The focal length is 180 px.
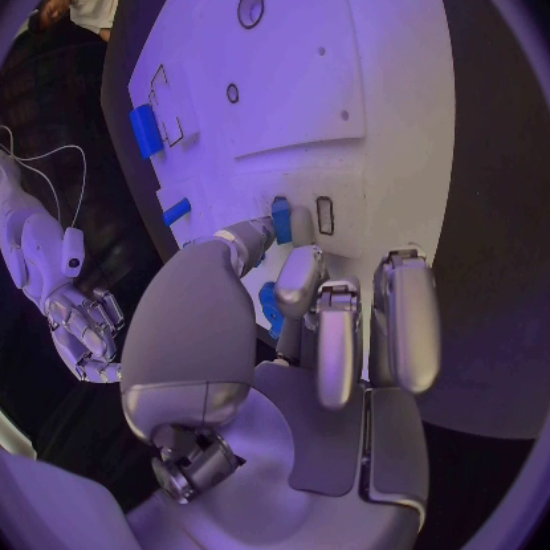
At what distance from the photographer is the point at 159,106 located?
0.479 feet

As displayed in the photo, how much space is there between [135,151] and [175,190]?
219mm

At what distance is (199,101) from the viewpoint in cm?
13.3

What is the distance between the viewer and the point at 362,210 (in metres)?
0.108

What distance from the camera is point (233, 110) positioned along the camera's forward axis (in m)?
0.115

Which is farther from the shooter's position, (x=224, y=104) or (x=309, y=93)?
(x=224, y=104)

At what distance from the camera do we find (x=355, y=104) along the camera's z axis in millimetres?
74

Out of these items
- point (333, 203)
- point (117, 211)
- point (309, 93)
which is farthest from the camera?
point (117, 211)

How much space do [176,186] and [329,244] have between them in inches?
8.65

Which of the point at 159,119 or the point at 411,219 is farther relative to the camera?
the point at 159,119

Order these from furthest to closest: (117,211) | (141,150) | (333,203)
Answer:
(117,211) > (141,150) > (333,203)

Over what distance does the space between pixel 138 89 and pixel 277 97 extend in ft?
0.896

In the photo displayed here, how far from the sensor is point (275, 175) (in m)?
0.130

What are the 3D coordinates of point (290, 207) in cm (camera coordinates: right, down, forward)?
(1.3, -4.3, 13.7)

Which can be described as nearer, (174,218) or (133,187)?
(174,218)

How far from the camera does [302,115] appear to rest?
92mm

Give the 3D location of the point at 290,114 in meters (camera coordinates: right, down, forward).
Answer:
(0.011, -0.081, 0.095)

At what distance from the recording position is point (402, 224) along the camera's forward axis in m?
0.099

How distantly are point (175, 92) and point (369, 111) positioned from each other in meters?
0.175

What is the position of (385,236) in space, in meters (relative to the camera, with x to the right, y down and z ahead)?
(0.077, -0.020, 0.110)

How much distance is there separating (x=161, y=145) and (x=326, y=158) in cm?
23.3

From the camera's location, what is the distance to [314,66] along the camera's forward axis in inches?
2.82

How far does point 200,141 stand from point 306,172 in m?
0.129
